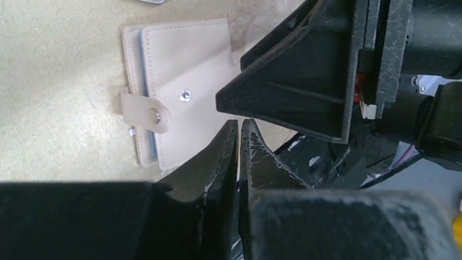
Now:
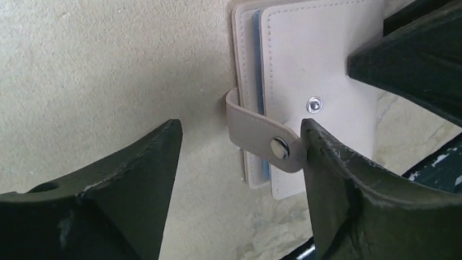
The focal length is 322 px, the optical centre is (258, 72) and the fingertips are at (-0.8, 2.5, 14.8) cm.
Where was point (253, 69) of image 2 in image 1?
[139, 70]
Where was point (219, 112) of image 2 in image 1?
[115, 105]
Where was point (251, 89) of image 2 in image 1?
[138, 86]
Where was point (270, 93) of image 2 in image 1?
[151, 86]
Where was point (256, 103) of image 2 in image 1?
[142, 96]
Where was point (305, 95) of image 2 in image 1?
[178, 88]
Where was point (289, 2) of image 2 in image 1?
[163, 25]
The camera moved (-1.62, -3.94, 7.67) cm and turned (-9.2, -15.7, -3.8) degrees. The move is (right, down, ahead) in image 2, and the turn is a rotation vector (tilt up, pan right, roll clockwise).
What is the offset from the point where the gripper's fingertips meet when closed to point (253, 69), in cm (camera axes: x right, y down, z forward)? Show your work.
In image 1: (139, 70)
Lens distortion: small
With the camera's turn undone = (139, 70) rotated by (9.2, 15.7, 3.8) degrees = (233, 14)
Shift in y = 14 - 69 = -55 px
Pixels from centre = 14 - 72 = -58 px
Depth = (focal length * move down - pixels from centre * move ahead) / shift = (322 * (-3.94) - (-58) * 7.67) / (-55) = (-1268.68 - (-444.86)) / (-55) = -823.82 / (-55) = 15.0 cm
Right of the camera = (x - centre x) * depth / focal length = (253 - 258) * 15.0 / 322 = -0.2 cm
Down from the camera = (y - centre y) * depth / focal length = (69 - 72) * 15.0 / 322 = -0.1 cm
From the fingertips = (right, down, depth) - fingertips = (-0.2, -0.1, 15.0) - (-0.8, 2.5, 14.8) = (0.6, -2.6, 0.2) cm
Would closing now pinch that exact spot? no
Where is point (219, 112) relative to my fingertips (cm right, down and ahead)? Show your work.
In image 1: (115, 105)
Lens distortion: small
With the camera's turn undone = (115, 105) rotated by (9.2, 15.7, 3.8) degrees = (212, 46)
Shift in y = 46 - 112 = -66 px
Pixels from centre = 46 - 72 = -26 px
Depth = (focal length * move down - pixels from centre * move ahead) / shift = (322 * (-3.94) - (-26) * 7.67) / (-66) = (-1268.68 - (-199.42)) / (-66) = -1069.26 / (-66) = 16.2 cm
Right of the camera = (x - centre x) * depth / focal length = (219 - 258) * 16.2 / 322 = -2.0 cm
Down from the camera = (y - centre y) * depth / focal length = (112 - 72) * 16.2 / 322 = 2.0 cm
From the fingertips = (right, down, depth) - fingertips = (-2.0, 2.0, 16.2) - (-0.8, 2.5, 14.8) = (-1.2, -0.5, 1.4) cm
Would closing now pinch that exact spot? maybe
